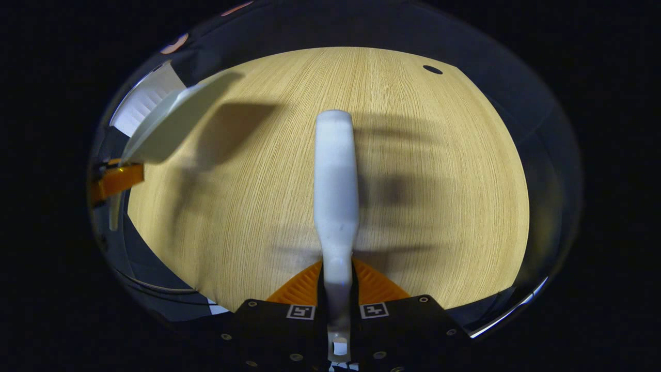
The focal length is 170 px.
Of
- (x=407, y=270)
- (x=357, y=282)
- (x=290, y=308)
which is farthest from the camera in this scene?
(x=407, y=270)

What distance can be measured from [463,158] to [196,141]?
47.6 cm

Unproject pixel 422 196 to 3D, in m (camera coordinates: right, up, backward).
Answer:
(0.106, -0.008, -0.173)

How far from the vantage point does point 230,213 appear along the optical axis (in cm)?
19.3

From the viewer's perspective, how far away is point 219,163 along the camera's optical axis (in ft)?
0.71

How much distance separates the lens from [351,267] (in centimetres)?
12.0

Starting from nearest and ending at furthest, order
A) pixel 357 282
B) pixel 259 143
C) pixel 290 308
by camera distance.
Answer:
1. pixel 290 308
2. pixel 357 282
3. pixel 259 143

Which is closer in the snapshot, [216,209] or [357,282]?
[357,282]

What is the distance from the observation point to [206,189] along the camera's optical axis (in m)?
0.21

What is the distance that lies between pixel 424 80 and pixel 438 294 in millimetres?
417

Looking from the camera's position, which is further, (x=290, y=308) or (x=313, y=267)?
(x=313, y=267)

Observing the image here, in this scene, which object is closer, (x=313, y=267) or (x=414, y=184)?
(x=313, y=267)

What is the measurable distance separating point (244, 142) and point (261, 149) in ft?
0.13

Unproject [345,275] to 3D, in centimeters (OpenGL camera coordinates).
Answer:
(1.0, -7.0, -10.5)

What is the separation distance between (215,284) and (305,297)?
0.21m

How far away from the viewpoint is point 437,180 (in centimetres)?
17.5

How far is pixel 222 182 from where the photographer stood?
20.6cm

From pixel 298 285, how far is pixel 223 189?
0.608 ft

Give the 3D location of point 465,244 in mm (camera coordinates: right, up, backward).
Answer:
(172, -78, -149)

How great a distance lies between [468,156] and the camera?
178 mm

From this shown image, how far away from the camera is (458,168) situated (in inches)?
6.91

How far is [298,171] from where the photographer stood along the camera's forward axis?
19.7cm

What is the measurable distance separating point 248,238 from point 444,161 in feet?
0.92
